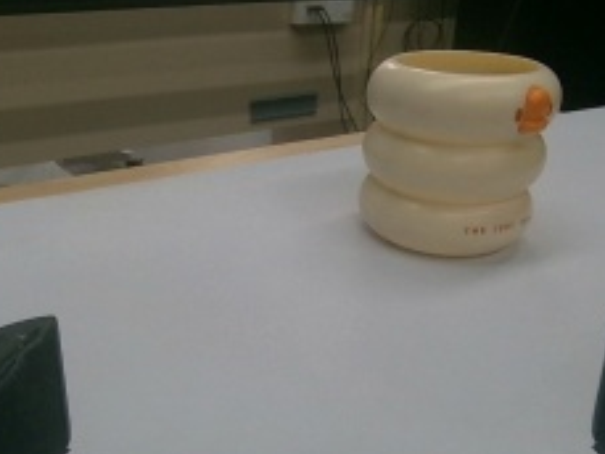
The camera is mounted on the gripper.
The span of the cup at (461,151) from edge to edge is 96 millimeters.
